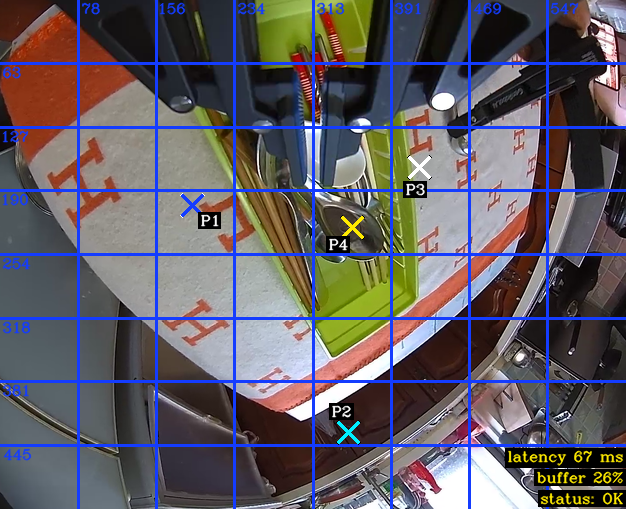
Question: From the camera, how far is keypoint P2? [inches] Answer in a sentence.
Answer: The range from the camera to keypoint P2 is 33.9 in.

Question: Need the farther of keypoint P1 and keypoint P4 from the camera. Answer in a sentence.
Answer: Between keypoint P1 and keypoint P4, the more distant from the lens is keypoint P4.

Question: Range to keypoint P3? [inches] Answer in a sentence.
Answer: Keypoint P3 appears at a camera distance of 9.7 in.

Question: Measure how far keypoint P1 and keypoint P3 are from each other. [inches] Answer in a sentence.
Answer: The 3D distance between keypoint P1 and keypoint P3 comes to 8.4 in.

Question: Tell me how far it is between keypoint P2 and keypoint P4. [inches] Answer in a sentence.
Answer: A string stretched from keypoint P2 to keypoint P4 would measure 38.1 in.

